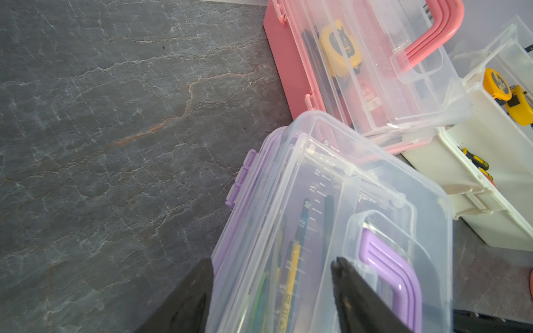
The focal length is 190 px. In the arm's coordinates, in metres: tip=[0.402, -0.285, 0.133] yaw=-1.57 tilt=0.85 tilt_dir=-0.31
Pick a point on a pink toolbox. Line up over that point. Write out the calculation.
Pink toolbox: at (386, 82)
Going straight down, the gripper lands at: (232, 249)
Gap right in the picture ≈ 0.110 m
Gap up in the picture ≈ 0.136 m
Picture right, in the arm's axes = (cos(yaw), sin(yaw)) = (cos(-1.57), sin(-1.57)) = (0.001, -1.000)
Picture up, in the arm's axes = (-sin(yaw), cos(yaw)) = (1.000, 0.001)
Move = gap right × picture right + gap up × picture up = 0.110 × (0.001, -1.000) + 0.136 × (1.000, 0.001) = (0.136, -0.110) m
Target = tip + move = (0.402, -0.285) + (0.136, -0.110) = (0.538, -0.395) m
Distance to move = √(0.136² + (-0.110)²) = 0.175 m
Lined up before moving (within 0.02 m)? 0.175 ≥ 0.02, so no
